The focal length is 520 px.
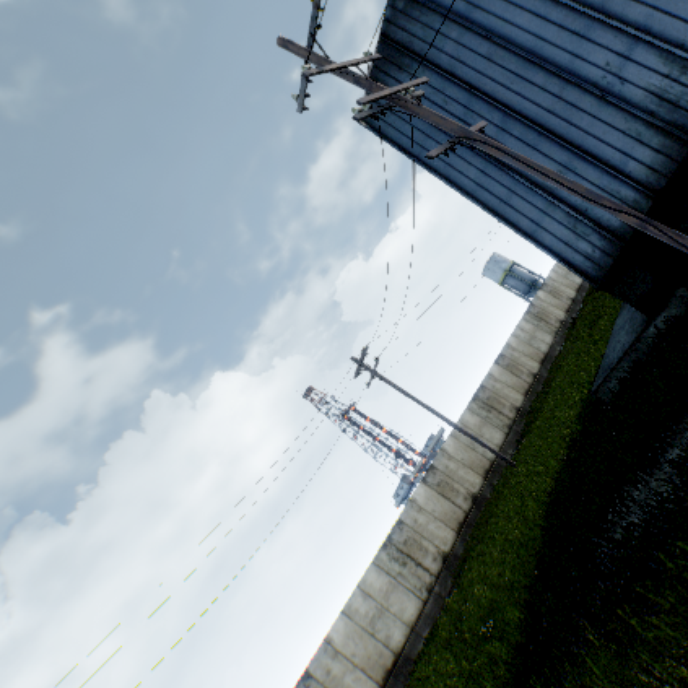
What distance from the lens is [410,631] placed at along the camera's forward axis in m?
23.6

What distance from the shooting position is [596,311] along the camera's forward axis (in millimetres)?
28208

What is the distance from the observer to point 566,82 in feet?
38.0

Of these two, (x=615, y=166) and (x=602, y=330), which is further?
(x=602, y=330)

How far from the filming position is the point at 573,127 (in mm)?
11946

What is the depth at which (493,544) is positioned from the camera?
19.6 m

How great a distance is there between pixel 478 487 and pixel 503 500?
21.7 feet

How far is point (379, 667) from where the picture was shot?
74.0 feet

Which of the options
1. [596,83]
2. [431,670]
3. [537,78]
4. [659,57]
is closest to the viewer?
[659,57]

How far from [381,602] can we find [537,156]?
65.0 feet

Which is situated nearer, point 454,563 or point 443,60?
point 443,60

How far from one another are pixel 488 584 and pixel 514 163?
12.1m

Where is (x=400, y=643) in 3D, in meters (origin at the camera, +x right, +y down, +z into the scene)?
(2.56, 12.20, 23.23)

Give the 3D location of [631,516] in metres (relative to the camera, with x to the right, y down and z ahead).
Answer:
(5.22, 3.07, 9.28)

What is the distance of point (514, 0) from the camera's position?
1166cm

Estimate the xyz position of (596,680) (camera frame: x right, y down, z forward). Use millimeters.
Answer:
(3291, 4285, 6970)

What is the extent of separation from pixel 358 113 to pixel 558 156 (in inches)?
278

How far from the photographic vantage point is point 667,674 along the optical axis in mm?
5339

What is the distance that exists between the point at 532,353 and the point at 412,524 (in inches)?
642

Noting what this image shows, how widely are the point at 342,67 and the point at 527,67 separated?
6.29 m

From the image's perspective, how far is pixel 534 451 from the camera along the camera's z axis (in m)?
20.9

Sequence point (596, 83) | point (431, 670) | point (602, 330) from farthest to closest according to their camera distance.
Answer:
point (602, 330) > point (431, 670) > point (596, 83)

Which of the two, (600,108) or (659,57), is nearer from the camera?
(659,57)
